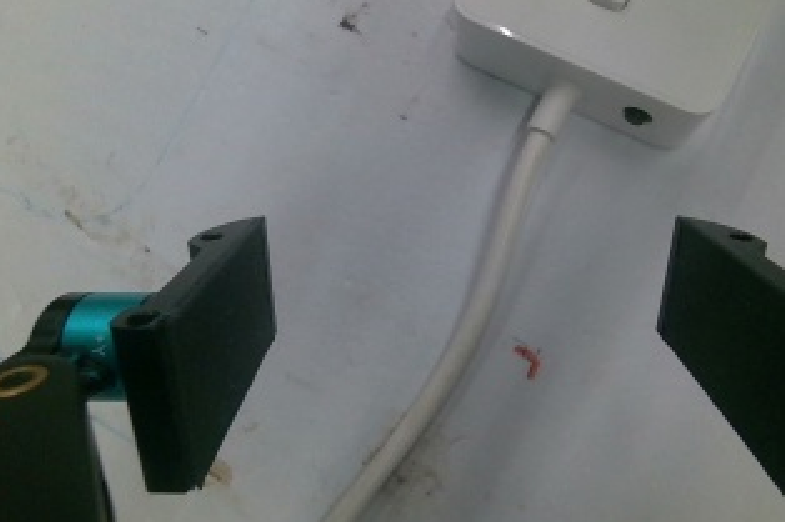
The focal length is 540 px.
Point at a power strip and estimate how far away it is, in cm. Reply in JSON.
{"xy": [631, 21], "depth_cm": 15.9}
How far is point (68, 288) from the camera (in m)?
0.198
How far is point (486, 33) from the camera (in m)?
0.168
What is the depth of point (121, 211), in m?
0.201
